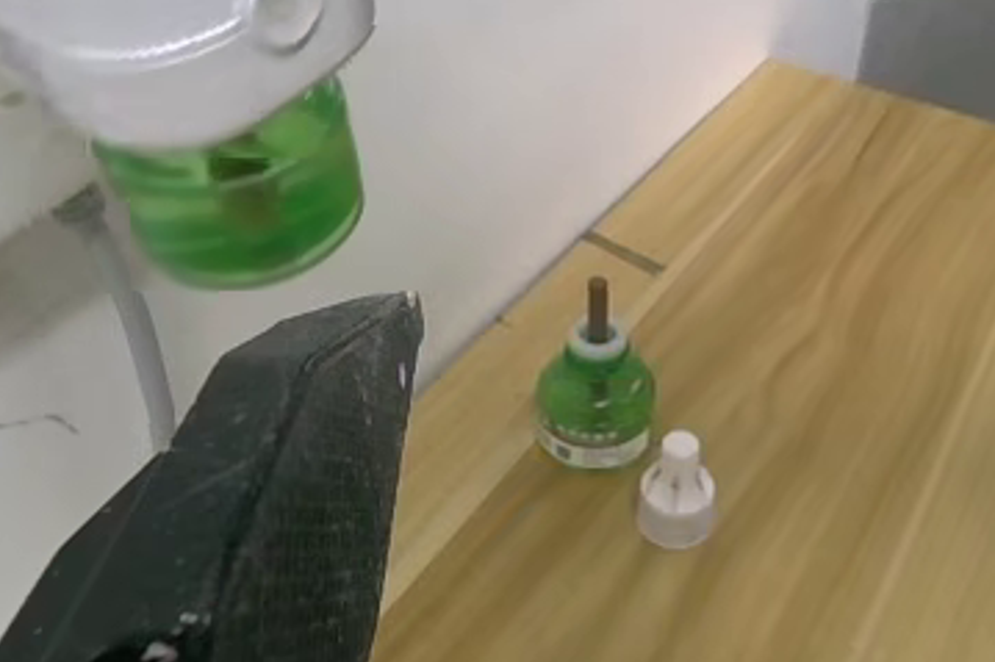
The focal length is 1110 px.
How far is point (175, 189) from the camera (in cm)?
18.5
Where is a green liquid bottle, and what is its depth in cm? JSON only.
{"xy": [248, 211], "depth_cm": 19.2}
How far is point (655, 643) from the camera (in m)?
0.35
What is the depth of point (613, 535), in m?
0.38
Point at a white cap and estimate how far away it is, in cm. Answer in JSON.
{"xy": [677, 494], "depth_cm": 37.5}
